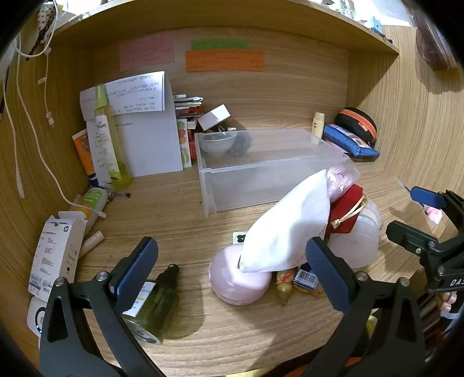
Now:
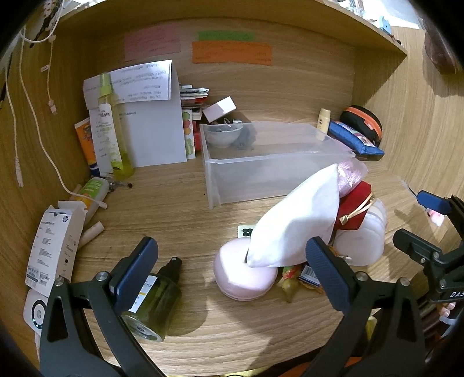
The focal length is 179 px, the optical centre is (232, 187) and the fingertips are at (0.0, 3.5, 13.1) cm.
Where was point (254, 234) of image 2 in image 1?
[246, 240]
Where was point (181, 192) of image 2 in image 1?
[178, 201]
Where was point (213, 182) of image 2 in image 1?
[208, 191]
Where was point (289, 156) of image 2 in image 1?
[283, 162]
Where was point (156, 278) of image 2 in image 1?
[154, 285]
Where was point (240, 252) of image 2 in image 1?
[234, 258]
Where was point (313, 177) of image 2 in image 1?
[303, 184]
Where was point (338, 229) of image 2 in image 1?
[330, 233]
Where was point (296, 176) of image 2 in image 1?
[292, 181]
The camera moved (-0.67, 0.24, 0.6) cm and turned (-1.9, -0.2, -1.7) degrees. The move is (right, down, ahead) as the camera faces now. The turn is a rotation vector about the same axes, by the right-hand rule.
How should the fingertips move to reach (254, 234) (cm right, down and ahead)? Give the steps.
Same point in image 1: (246, 240)
Lens distortion: small
Corrected for the turn = (246, 240) rotated by (1.9, 0.2, 1.7) degrees = (245, 234)
Shift in x = 245 - 254 = -9 px, too small to triangulate
Estimated depth ~ 14.2 cm
Right of the camera = (x - centre x) * depth / focal length = (254 - 232) * 14.2 / 179 = 1.7 cm
Down from the camera = (y - centre y) * depth / focal length = (234 - 187) * 14.2 / 179 = 3.7 cm
From the fingertips = (right, down, depth) - fingertips = (1.7, 3.7, 14.2) - (0.0, 3.5, 13.1) = (1.7, 0.2, 1.1) cm
Between the fingers? maybe
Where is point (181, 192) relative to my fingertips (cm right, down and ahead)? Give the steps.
Same point in image 1: (178, 201)
Lens distortion: small
Corrected for the turn = (178, 201) rotated by (1.9, 0.2, 1.7) degrees = (178, 193)
Shift in x = 178 - 181 = -3 px, too small to triangulate
Estimated depth ~ 28.7 cm
Right of the camera ~ -8.4 cm
Down from the camera ~ 0.7 cm
From the fingertips = (right, down, depth) - fingertips = (-8.4, 0.7, 28.7) - (0.0, 3.5, 13.1) = (-8.4, -2.8, 15.6) cm
Between the fingers? no
